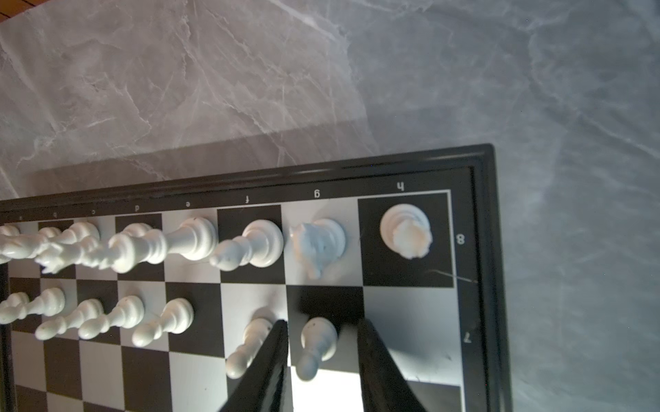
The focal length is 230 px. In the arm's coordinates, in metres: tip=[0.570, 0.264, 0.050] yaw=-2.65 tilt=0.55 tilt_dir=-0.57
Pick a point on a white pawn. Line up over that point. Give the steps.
White pawn: pixel (317, 339)
Where the gripper would land: (321, 328)
Gap right in the picture ≈ -0.001 m
Gap up in the picture ≈ -0.003 m
Picture right, in the arm's axes = (cos(yaw), sin(yaw)) = (cos(-2.65), sin(-2.65)) = (-0.882, -0.472)
Picture up, in the arm's axes = (-sin(yaw), cos(yaw)) = (0.472, -0.882)
Move = gap right × picture right + gap up × picture up = -0.001 × (-0.882, -0.472) + (-0.003) × (0.472, -0.882) = (-0.001, 0.003) m
New position = tip + move = (0.570, 0.264) + (-0.001, 0.003) = (0.569, 0.267) m
Distance to move = √((-0.001)² + 0.003²) = 0.003 m
Lined up to begin with (within 0.02 m)? 0.003 < 0.02, so yes
